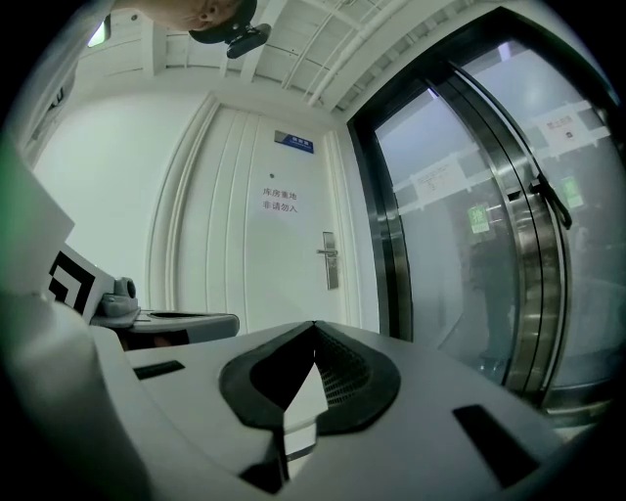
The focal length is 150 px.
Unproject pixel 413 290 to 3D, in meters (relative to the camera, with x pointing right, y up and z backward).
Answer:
(0.654, -0.266, -0.851)

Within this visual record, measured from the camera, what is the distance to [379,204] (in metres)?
1.029

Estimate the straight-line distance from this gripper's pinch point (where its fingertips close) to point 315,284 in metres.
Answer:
0.681

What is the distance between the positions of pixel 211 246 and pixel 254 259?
19.9cm

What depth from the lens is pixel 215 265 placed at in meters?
0.557

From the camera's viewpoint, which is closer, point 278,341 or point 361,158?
point 278,341

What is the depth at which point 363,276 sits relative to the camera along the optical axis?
2.953 ft

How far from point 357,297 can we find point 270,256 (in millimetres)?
550

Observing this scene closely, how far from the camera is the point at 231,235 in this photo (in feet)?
1.999

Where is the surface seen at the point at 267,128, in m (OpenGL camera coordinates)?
(-0.307, 0.797, -0.786)

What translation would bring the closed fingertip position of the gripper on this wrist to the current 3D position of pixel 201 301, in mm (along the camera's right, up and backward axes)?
(-458, -161, -394)

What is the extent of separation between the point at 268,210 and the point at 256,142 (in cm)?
46.1

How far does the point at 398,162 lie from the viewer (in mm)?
922

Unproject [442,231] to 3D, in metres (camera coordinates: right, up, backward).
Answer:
(0.747, 0.107, -0.697)

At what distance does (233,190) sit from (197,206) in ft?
0.617

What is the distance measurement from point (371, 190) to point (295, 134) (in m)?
0.685

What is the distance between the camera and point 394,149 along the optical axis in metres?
0.936

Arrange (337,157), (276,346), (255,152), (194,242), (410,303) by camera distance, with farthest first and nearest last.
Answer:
(337,157) → (410,303) → (255,152) → (194,242) → (276,346)

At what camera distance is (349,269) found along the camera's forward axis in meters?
0.852

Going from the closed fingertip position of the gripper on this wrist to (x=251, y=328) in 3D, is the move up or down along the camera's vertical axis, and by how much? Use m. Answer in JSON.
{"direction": "down", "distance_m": 0.294}

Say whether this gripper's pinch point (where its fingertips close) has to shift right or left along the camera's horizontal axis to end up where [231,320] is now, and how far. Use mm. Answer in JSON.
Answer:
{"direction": "left", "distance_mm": 82}

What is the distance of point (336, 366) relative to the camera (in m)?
0.079

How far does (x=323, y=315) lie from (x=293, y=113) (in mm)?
1437

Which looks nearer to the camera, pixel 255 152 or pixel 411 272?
pixel 255 152

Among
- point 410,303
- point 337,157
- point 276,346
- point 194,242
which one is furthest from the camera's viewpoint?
point 337,157

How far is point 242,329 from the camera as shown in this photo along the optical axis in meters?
0.559

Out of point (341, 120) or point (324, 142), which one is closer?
point (324, 142)
